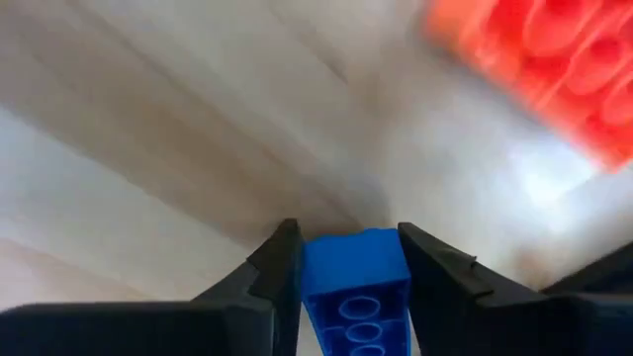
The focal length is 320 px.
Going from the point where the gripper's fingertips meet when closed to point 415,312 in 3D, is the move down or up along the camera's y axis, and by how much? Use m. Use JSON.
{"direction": "down", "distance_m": 0.019}

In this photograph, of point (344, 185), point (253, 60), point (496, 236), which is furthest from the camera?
point (496, 236)

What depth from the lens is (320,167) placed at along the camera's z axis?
10.5 cm

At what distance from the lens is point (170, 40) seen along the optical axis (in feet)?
0.257

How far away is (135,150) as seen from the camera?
94 millimetres

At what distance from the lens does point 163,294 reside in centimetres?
13.0

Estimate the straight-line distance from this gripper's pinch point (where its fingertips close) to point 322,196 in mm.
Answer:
16

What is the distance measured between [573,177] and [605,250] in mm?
59

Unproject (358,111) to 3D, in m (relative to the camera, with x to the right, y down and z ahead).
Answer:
(0.011, -0.020, 0.095)

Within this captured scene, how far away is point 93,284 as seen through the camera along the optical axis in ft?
0.400

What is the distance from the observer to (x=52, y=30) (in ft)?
0.243

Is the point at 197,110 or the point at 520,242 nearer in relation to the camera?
the point at 197,110

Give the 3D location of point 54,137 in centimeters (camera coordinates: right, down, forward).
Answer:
(-7.4, -1.1, 8.8)

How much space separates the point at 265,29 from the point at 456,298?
7.6cm

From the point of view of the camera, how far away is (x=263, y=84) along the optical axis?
0.287ft

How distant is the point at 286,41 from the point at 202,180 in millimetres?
50

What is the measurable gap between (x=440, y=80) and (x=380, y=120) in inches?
0.80

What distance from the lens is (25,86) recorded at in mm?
80

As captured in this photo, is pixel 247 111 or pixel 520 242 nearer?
pixel 247 111

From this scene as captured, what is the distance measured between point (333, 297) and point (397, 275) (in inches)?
0.76

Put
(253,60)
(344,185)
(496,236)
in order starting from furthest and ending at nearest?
(496,236)
(344,185)
(253,60)

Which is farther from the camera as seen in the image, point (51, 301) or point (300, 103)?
point (51, 301)

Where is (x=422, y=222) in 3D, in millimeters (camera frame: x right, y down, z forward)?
(39, 17, 125)

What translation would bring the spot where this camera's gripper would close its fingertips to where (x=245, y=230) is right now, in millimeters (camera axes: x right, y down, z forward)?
(-38, 0, 7)

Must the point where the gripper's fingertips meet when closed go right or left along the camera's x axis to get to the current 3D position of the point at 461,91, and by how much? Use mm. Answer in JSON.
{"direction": "right", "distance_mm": 31}

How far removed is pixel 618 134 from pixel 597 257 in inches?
2.86

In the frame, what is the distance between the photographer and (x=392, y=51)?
8.7cm
